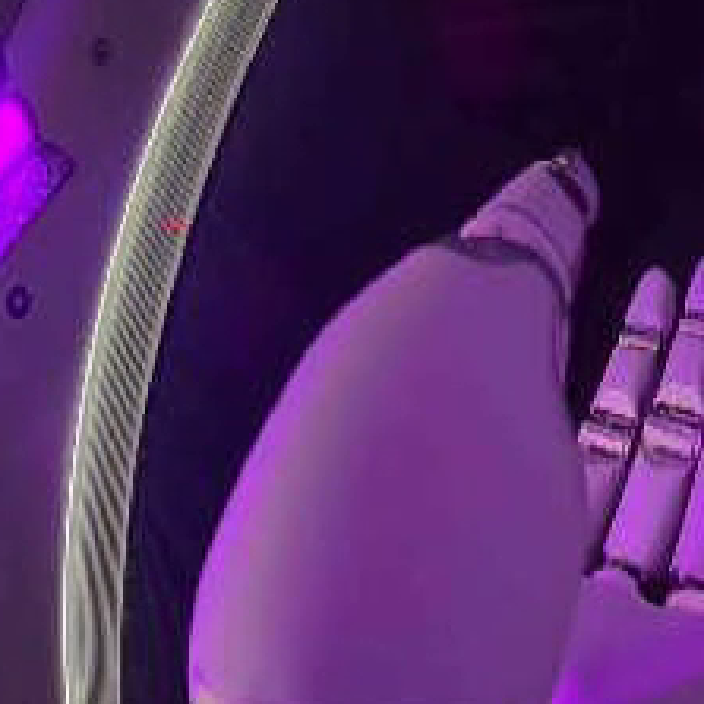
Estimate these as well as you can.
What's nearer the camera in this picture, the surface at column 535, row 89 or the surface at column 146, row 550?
The surface at column 535, row 89.
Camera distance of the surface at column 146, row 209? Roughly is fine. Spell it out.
One hundred thirty-two centimetres.
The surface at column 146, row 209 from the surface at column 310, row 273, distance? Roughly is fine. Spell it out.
Seventy-two centimetres.
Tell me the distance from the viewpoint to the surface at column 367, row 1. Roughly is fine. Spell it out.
One hundred eight centimetres.
